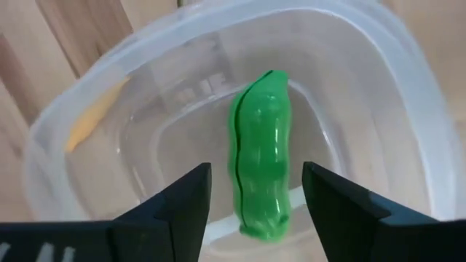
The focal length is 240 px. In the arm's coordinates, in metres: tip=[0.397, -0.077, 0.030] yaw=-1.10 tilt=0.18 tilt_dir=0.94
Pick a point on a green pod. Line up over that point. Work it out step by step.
Green pod: pixel (260, 164)
Going straight down, the gripper lands at: (259, 172)
Gap right in the picture ≈ 0.000 m
Gap up in the picture ≈ 0.004 m
Picture right, in the arm's axes = (cos(yaw), sin(yaw)) = (cos(-1.10), sin(-1.10)) = (0.454, -0.891)
Picture up, in the arm's axes = (-sin(yaw), cos(yaw)) = (0.891, 0.454)
Move = gap right × picture right + gap up × picture up = 0.000 × (0.454, -0.891) + 0.004 × (0.891, 0.454) = (0.004, 0.002) m
Target = tip + move = (0.397, -0.077) + (0.004, 0.002) = (0.401, -0.075) m
Distance to move = √(0.004² + 0.002²) = 0.004 m
Lined up to begin with (within 0.02 m)? 0.004 < 0.02, so yes
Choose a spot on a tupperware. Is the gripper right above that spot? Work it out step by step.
Tupperware: pixel (378, 86)
Going straight down, the gripper lands at: (259, 172)
Gap right in the picture ≈ 0.065 m
Gap up in the picture ≈ 0.039 m
Picture right, in the arm's axes = (cos(yaw), sin(yaw)) = (cos(-1.10), sin(-1.10)) = (0.454, -0.891)
Picture up, in the arm's axes = (-sin(yaw), cos(yaw)) = (0.891, 0.454)
Move = gap right × picture right + gap up × picture up = 0.065 × (0.454, -0.891) + 0.039 × (0.891, 0.454) = (0.064, -0.040) m
Target = tip + move = (0.397, -0.077) + (0.064, -0.040) = (0.461, -0.117) m
Distance to move = √(0.064² + (-0.040)²) = 0.075 m
Lined up (within 0.02 m)? 0.075 ≥ 0.02, so no
